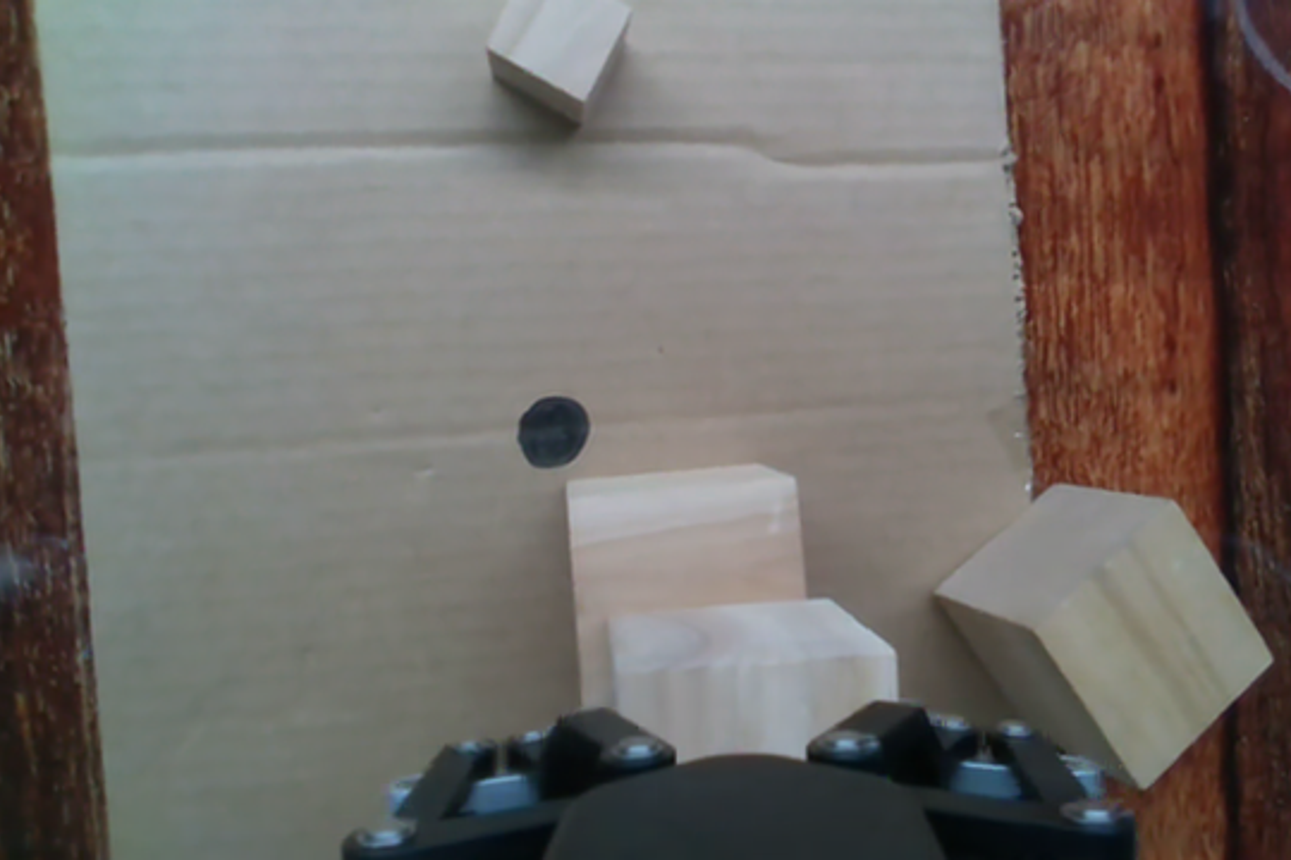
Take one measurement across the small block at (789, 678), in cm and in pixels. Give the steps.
Real size: about 5.8 cm
Edge pixels: (618, 690), (895, 672)
Size in pixels = sqrt((895 - 618)^2 + (690 - 672)^2) = 278 px
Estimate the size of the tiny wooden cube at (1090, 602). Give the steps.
Real size: about 8.1 cm
Edge pixels: (1019, 521), (1203, 730)
Size in pixels = sqrt((1203 - 1019)^2 + (730 - 521)^2) = 278 px
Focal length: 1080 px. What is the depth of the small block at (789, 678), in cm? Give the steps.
Distance from the camera = focal length * real size / size in pixels = 1080 * 5.8 / 278 = 22.5 cm
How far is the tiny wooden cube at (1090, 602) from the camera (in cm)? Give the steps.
Distance from the camera = focal length * real size / size in pixels = 1080 * 8.1 / 278 = 31.5 cm
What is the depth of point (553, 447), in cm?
33.2
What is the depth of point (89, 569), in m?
0.313
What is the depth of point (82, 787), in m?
0.315
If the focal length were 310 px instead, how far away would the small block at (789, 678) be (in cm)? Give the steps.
Distance from the camera = focal length * real size / size in pixels = 310 * 5.8 / 278 = 6.5 cm
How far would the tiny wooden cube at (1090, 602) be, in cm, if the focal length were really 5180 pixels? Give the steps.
Distance from the camera = focal length * real size / size in pixels = 5180 * 8.1 / 278 = 150.9 cm
